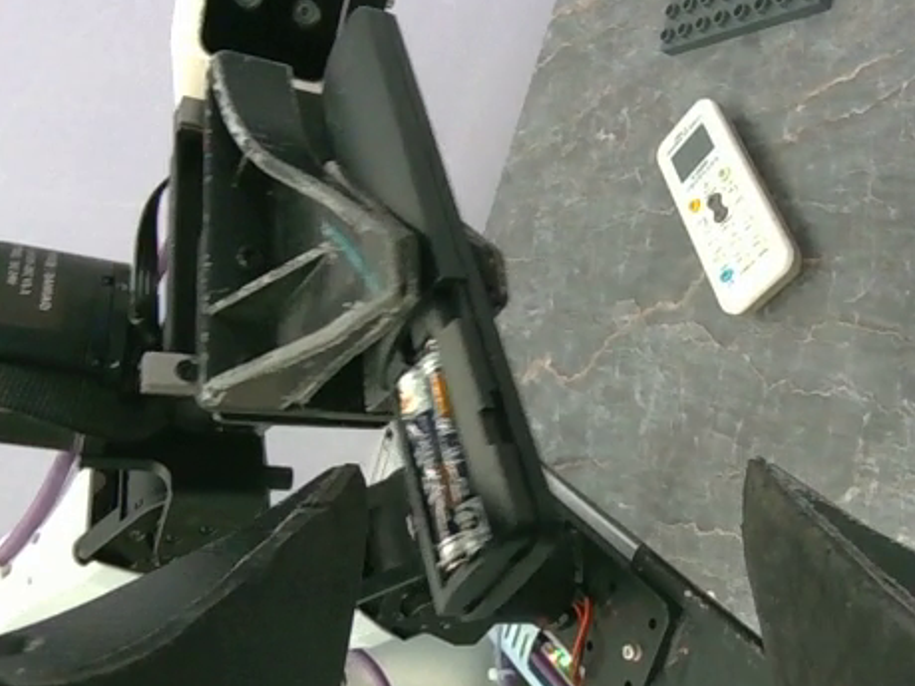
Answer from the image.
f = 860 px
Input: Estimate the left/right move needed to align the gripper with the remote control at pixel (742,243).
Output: 9.7 centimeters right
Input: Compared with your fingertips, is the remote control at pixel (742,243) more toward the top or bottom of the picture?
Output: top
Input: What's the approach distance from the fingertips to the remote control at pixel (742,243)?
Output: 25.8 centimeters
